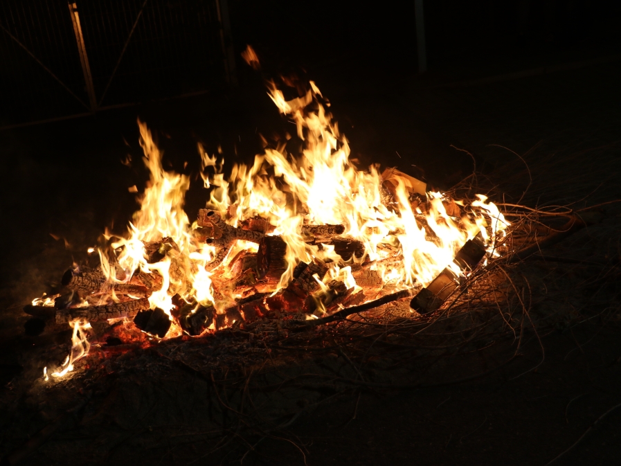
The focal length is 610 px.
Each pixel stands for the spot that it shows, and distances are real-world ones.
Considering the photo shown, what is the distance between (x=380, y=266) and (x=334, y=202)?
88 centimetres

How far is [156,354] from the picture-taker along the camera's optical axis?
3.72 metres

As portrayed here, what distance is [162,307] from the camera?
4087 mm

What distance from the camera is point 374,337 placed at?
3.80m

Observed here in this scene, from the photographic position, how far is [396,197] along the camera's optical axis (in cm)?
555

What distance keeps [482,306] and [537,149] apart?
352cm

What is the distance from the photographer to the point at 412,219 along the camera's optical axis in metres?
4.63

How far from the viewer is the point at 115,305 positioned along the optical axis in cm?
397

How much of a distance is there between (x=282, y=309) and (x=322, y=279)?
1.13 ft

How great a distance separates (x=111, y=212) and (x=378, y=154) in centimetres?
326

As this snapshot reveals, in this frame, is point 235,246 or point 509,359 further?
point 235,246

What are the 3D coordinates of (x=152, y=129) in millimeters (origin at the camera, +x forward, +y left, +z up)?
(9998, 2589, 1703)

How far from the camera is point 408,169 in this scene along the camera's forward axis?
22.6 feet

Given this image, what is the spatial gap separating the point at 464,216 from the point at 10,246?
420 cm

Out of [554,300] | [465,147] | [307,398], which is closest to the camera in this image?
[307,398]

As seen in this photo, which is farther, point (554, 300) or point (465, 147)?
point (465, 147)

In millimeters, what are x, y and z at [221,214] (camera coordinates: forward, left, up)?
(4933, 723, 146)

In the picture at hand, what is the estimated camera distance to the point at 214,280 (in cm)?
447

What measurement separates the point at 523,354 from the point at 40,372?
289cm

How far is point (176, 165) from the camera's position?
8126 mm

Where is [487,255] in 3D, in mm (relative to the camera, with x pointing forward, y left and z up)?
(4478, -1306, -163)

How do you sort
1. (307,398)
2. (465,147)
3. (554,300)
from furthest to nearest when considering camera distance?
(465,147)
(554,300)
(307,398)
